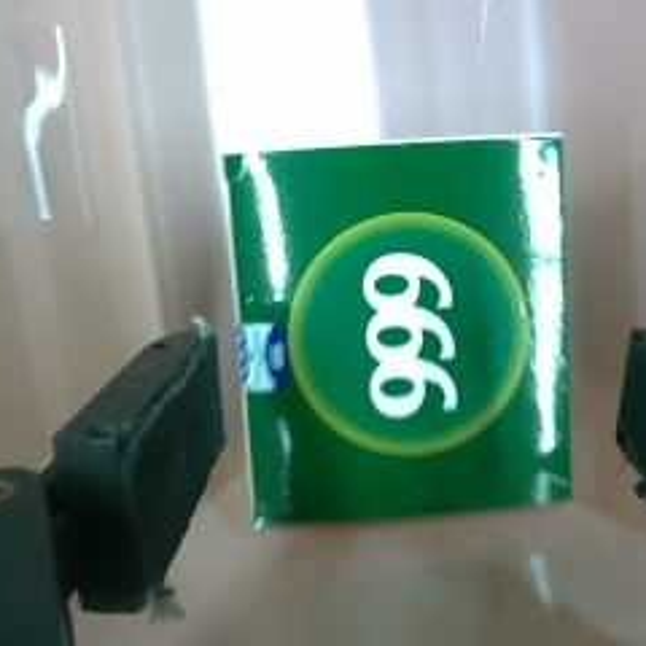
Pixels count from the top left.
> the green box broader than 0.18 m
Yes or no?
no
